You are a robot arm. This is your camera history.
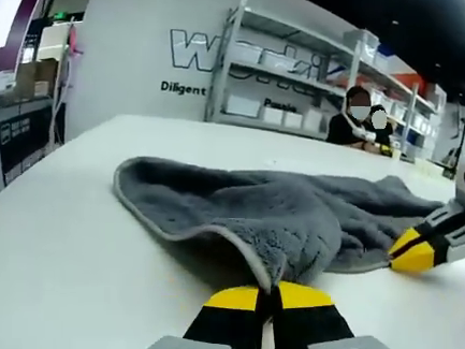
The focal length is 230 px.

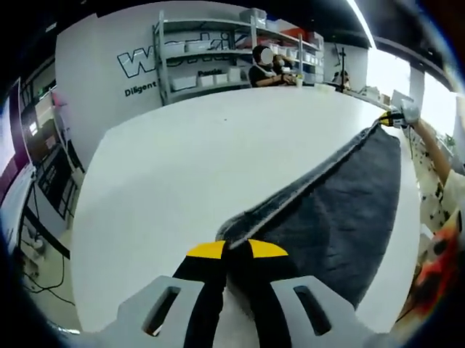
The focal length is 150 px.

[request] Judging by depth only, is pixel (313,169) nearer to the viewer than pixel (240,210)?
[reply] nope
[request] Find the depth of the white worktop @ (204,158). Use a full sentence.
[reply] The depth of the white worktop @ (204,158) is 30 cm.
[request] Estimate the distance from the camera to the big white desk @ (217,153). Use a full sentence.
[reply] The camera is separated from the big white desk @ (217,153) by 31 cm.
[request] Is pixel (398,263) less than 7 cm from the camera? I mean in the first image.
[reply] nope
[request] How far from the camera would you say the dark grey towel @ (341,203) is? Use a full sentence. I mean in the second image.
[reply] Relative to the camera, the dark grey towel @ (341,203) sits at a depth of 18 cm.
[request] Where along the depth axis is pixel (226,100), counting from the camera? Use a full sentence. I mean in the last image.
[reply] From the lens, pixel (226,100) is about 75 cm away.
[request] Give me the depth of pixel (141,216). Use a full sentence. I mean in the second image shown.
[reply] Pixel (141,216) lies at roughly 19 cm from the camera.
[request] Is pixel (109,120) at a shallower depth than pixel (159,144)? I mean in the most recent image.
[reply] nope
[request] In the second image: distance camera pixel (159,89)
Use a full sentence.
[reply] From the lens, pixel (159,89) is about 201 cm away.
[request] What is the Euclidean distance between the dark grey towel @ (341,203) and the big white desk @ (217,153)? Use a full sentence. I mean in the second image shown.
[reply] From the dark grey towel @ (341,203) to the big white desk @ (217,153) it is 25 cm.
